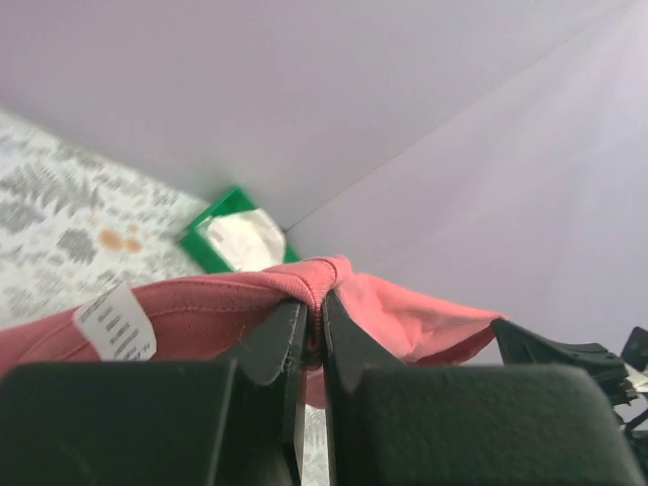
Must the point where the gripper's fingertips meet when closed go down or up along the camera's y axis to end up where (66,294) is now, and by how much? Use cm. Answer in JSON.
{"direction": "down", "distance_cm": 5.0}

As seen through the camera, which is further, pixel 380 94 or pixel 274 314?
pixel 380 94

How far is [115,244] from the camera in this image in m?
0.67

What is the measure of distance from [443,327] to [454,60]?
0.68 metres

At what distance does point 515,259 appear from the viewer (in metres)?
0.80

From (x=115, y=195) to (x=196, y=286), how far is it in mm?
666

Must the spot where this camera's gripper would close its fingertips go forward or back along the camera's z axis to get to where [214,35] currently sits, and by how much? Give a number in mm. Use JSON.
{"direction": "forward", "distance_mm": 491}

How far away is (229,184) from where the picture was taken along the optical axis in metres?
0.95

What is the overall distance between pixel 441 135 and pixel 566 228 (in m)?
0.35

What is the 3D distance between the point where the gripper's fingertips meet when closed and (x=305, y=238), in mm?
983

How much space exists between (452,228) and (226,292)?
2.682 feet

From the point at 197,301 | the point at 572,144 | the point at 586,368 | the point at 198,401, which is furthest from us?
the point at 572,144

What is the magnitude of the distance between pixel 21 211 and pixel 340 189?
2.353 feet

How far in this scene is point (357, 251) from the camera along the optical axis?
1.02 m

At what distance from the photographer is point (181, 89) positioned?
70.4cm

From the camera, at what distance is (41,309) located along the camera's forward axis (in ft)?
1.72

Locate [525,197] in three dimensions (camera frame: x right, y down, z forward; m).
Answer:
(0.431, -0.100, 0.809)

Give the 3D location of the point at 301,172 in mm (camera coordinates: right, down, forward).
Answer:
(-37, -182, 979)

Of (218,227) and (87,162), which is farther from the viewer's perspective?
(218,227)

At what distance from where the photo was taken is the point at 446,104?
0.91 m

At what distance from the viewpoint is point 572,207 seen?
29.77 inches

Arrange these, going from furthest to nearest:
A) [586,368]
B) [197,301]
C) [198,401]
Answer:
[586,368]
[197,301]
[198,401]

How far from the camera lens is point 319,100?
31.88 inches

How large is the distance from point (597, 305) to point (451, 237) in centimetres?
30.0

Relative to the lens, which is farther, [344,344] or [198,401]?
[344,344]

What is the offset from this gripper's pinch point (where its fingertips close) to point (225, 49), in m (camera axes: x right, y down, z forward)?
(-0.152, -0.351, 0.515)

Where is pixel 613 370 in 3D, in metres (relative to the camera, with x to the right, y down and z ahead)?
(0.283, 0.118, 0.374)
